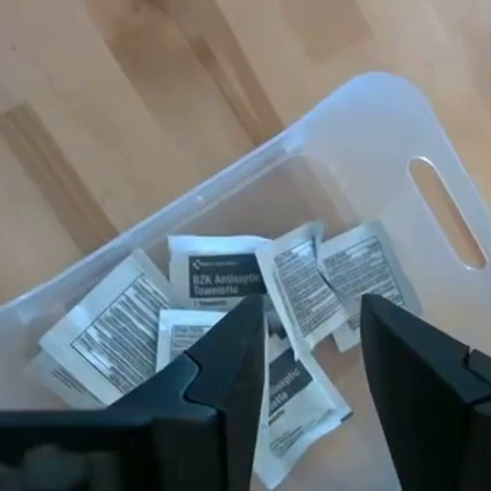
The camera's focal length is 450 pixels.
How wide is the white packet @ [101, 341] where the fingers would close on it? [cm] Answer: 5.3 cm
Report the depth value at the dark label @ [222, 274]. [cm] Answer: 20.9 cm
